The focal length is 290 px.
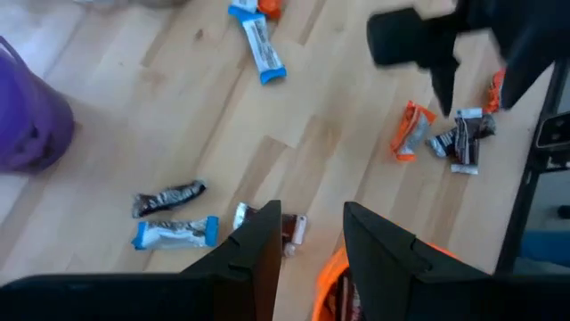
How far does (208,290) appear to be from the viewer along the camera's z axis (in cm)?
3.5

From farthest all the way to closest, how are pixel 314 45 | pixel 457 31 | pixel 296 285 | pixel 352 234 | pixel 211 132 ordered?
1. pixel 314 45
2. pixel 211 132
3. pixel 296 285
4. pixel 457 31
5. pixel 352 234

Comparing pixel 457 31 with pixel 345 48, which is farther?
pixel 345 48

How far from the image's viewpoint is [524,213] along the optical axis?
351 millimetres

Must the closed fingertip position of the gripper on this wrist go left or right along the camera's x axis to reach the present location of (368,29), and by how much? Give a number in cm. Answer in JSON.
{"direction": "right", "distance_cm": 5.6}

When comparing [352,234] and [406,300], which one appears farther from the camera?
[352,234]

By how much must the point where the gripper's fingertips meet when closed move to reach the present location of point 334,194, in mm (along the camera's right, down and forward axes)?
(45, 18, 233)

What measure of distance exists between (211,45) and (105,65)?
0.131 metres

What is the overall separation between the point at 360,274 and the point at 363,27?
14.55 inches

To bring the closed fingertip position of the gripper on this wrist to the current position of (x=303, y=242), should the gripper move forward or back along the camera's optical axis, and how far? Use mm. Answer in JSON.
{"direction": "forward", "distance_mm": 222}

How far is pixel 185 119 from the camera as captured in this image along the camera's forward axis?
13.63 inches

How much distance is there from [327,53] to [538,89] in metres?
0.285

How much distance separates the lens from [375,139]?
0.356 metres

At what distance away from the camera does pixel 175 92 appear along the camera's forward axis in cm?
35.1

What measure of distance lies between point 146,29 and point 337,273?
1.184ft

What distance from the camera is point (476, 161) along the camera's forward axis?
13.48 inches

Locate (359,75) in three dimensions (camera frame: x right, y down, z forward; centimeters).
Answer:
(9.2, -11.2, 36.8)

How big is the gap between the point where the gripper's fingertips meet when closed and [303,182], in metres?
0.233

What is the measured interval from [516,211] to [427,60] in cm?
25.8

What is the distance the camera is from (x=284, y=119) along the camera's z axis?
35.3 centimetres

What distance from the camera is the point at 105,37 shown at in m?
0.357

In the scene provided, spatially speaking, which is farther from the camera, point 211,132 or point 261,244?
point 211,132

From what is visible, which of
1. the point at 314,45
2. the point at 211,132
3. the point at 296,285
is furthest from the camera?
the point at 314,45

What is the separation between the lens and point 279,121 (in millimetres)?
352

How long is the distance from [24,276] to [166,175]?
18.4 centimetres

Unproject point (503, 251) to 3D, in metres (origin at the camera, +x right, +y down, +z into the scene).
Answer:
(0.260, 0.105, 0.343)

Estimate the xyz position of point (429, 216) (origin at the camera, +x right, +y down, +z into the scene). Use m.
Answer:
(0.171, 0.064, 0.345)
